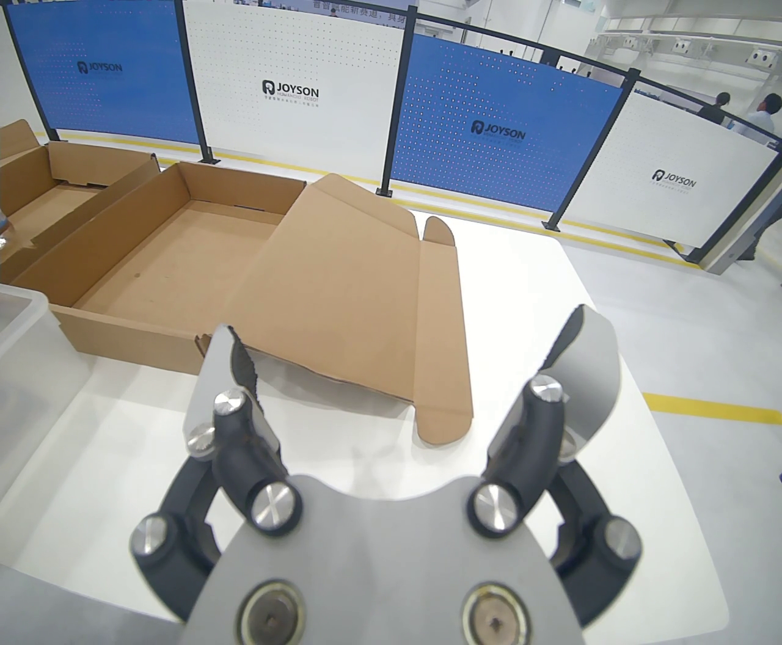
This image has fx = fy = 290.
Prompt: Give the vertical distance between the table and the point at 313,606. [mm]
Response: 214

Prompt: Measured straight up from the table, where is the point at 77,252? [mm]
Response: 47

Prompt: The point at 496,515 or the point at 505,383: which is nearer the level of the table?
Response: point at 505,383

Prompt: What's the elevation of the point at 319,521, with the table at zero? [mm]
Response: 212

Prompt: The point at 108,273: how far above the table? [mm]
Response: 0

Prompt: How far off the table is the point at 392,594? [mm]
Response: 215

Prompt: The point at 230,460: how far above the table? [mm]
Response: 203

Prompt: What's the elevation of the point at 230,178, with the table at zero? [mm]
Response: 52

